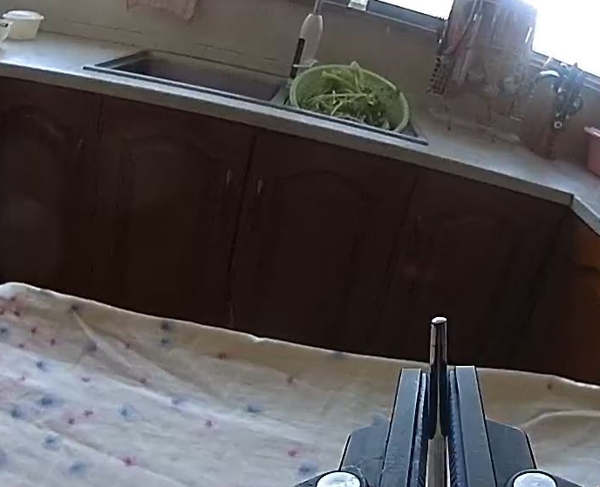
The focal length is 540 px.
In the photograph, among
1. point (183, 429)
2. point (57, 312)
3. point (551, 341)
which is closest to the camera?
point (183, 429)

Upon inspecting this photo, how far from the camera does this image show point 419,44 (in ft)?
4.93

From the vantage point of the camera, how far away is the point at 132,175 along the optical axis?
1.15m

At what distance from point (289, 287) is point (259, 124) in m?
0.38

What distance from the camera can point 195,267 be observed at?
1229 millimetres

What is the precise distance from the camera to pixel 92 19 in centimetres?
151.3

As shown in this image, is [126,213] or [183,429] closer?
[183,429]

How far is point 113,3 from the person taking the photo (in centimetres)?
149.8

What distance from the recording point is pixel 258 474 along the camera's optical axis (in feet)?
1.11

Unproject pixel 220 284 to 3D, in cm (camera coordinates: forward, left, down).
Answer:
(124.3, 18.7, 9.3)

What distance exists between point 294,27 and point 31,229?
910mm

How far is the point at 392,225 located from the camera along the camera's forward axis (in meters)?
1.16

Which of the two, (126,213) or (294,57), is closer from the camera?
(126,213)

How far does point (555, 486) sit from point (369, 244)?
111.9 cm

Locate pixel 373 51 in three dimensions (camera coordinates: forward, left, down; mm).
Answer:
(1518, -200, -568)

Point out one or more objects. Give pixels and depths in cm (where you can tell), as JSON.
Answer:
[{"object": "thin metal utensil", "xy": [439, 341]}, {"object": "cloth-covered table", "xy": [91, 441], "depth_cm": 33.0}]

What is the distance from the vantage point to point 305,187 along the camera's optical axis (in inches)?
44.84

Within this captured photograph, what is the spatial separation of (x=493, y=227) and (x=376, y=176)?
0.954 feet
